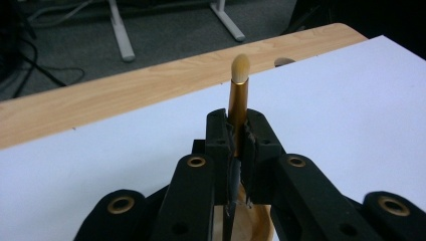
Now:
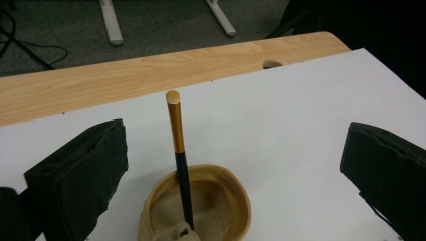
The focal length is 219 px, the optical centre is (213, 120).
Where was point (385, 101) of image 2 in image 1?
[415, 89]
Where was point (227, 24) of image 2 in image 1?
[235, 29]
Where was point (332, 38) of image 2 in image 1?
[346, 29]
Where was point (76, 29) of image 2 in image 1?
[91, 50]
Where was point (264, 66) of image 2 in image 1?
[276, 64]
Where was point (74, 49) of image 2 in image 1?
[90, 69]
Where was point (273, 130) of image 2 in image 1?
[292, 129]
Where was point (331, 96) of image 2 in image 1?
[352, 89]
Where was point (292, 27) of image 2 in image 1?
[303, 25]
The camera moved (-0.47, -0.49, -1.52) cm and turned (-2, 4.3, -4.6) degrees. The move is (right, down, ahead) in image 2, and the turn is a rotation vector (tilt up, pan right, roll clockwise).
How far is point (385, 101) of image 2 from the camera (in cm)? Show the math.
In image 1: (415, 89)
Lens distortion: small
Corrected for the turn = (415, 89) rotated by (2, -4.3, 4.6) degrees = (389, 98)
Parallax in x = 389 - 385 = 4 px, too small to triangulate
Depth by eye ≈ 40.0 cm
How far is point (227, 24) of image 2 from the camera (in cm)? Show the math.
In image 1: (235, 29)
Lens distortion: small
Corrected for the turn = (235, 29) rotated by (2, -4.3, 4.6) degrees = (226, 22)
Parallax in y = 22 - 24 = -2 px, too small to triangulate
Depth by eye ≈ 150.5 cm
